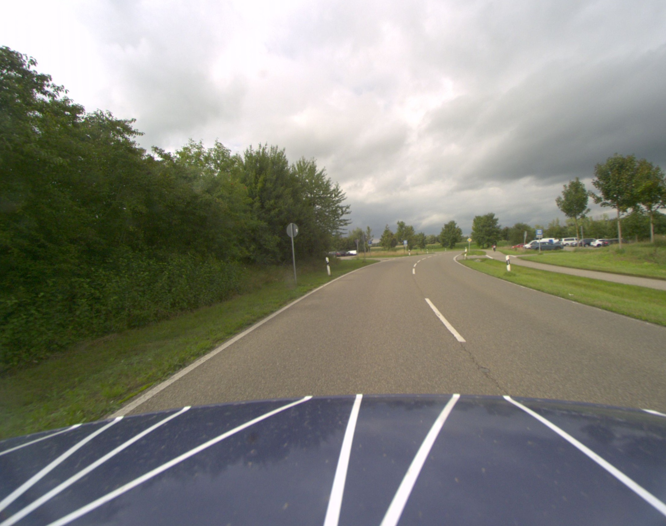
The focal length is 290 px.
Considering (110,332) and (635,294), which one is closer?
(110,332)

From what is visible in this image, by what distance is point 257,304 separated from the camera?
9.20 m

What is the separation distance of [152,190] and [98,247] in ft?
8.29

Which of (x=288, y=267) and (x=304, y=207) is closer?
(x=288, y=267)

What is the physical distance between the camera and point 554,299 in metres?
8.25

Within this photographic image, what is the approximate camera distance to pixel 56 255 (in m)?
5.87

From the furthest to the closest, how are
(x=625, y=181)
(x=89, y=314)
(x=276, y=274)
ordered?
1. (x=625, y=181)
2. (x=276, y=274)
3. (x=89, y=314)

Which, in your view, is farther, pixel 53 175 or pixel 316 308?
pixel 316 308

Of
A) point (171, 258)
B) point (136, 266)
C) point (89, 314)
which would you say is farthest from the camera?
point (171, 258)

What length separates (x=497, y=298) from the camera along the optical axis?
28.2ft

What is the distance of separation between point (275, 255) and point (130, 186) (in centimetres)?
948

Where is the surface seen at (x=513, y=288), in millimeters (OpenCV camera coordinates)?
(6919, 982, 10390)

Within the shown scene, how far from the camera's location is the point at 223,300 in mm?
9865

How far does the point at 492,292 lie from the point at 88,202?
12.3 meters

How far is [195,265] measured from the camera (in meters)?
10.7

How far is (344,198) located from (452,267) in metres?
11.1

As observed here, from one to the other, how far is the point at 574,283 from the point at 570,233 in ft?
276

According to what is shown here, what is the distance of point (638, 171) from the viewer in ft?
57.8

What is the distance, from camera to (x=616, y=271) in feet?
46.3

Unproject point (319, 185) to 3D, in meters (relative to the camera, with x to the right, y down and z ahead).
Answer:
(-1.01, -6.39, 23.51)

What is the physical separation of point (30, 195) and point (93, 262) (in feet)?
11.7

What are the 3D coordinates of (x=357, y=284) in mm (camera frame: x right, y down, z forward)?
(1179, 972, 12997)

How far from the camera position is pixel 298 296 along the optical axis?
33.5 ft
